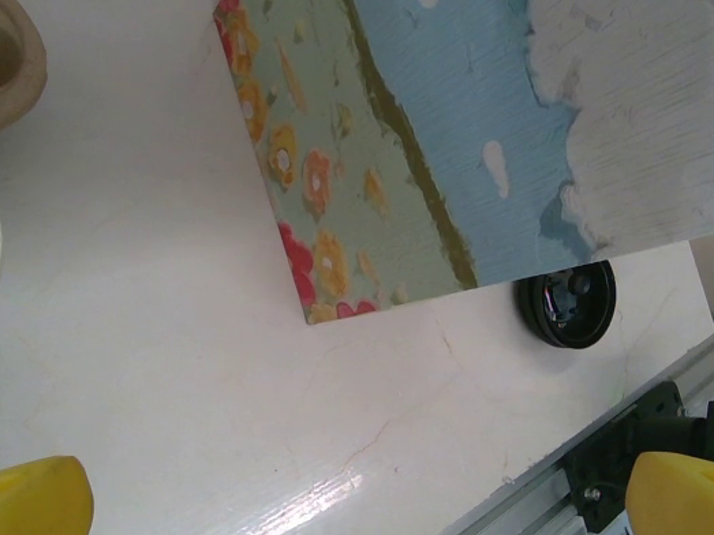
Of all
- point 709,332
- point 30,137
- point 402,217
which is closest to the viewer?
point 402,217

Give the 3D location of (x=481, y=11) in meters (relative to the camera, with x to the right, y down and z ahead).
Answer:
(0.040, -0.082, 0.175)

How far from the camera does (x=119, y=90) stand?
30.0 centimetres

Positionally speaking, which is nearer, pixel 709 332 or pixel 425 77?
pixel 425 77

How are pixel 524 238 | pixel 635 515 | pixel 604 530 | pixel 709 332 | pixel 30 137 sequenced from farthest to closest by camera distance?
pixel 709 332
pixel 604 530
pixel 30 137
pixel 524 238
pixel 635 515

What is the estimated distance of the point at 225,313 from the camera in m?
0.31

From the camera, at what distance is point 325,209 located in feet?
0.92

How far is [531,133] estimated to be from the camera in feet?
0.57

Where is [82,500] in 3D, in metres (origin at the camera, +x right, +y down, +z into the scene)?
(-0.048, 0.041, 0.091)

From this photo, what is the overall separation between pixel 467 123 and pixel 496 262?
0.164ft

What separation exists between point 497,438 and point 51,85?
0.38m

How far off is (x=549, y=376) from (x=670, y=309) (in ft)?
0.78

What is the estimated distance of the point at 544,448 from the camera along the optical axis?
0.44 metres

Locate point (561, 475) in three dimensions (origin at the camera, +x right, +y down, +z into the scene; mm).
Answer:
(172, 175, 446)

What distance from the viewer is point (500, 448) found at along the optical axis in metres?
0.41

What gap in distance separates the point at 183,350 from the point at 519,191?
0.654 feet

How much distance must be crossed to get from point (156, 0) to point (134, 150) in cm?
9.9

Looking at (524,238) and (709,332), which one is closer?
(524,238)

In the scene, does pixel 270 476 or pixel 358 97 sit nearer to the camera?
pixel 358 97

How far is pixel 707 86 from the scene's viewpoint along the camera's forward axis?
5.30 inches

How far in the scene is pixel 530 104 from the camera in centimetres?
17.1

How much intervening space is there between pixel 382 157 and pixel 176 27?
185 millimetres

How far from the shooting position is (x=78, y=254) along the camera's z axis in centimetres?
27.1
